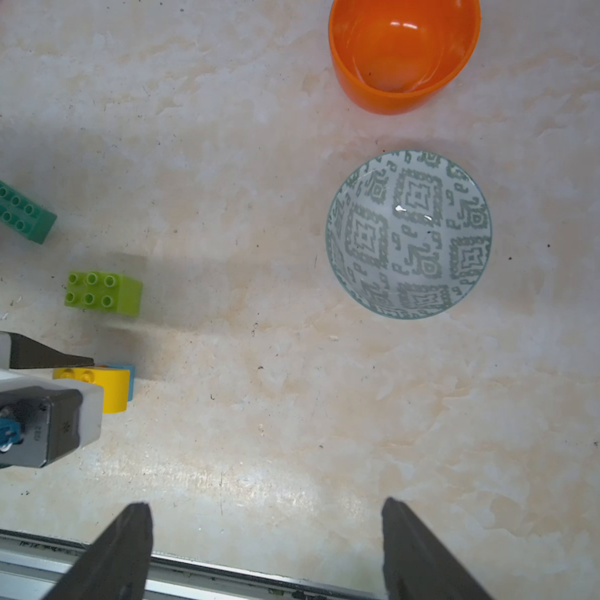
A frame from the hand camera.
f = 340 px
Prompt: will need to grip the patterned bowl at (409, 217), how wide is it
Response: About 114mm.

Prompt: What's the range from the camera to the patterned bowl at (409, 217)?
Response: Estimated at 275mm.

